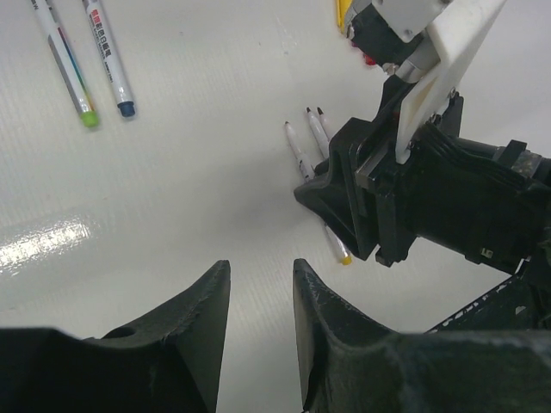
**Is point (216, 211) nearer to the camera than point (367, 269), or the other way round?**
point (216, 211)

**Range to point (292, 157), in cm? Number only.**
27.7

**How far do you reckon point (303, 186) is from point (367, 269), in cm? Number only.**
10.9

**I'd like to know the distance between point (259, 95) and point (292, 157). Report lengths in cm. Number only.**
5.5

